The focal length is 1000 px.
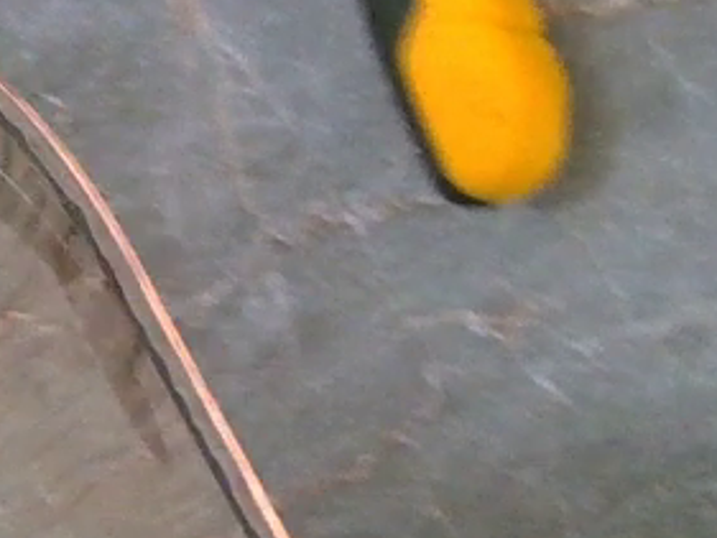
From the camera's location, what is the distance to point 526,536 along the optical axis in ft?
0.287

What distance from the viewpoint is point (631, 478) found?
0.272 feet

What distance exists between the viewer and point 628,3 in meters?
0.081

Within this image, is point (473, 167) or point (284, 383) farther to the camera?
point (284, 383)

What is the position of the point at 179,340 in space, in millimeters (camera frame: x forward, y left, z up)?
(104, 19, -7)

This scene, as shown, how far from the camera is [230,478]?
101 mm

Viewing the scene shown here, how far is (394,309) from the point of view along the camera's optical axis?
9.2cm

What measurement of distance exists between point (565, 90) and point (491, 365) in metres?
0.025

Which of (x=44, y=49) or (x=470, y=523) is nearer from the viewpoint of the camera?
(x=470, y=523)

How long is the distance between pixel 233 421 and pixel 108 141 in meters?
0.033

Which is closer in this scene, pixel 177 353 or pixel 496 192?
pixel 496 192

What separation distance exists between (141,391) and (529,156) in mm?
53

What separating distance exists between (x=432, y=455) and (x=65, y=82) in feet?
0.186

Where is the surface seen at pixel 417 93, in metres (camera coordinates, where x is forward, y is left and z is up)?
(0.074, -0.004, 0.013)

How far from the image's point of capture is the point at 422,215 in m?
0.091

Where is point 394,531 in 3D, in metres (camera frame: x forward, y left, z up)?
(0.093, -0.003, -0.025)

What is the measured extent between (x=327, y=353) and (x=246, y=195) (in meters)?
0.018

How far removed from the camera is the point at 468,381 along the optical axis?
8.9cm

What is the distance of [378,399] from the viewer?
3.67 inches

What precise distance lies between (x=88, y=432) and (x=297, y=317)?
31mm

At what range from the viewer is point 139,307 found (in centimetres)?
10.6
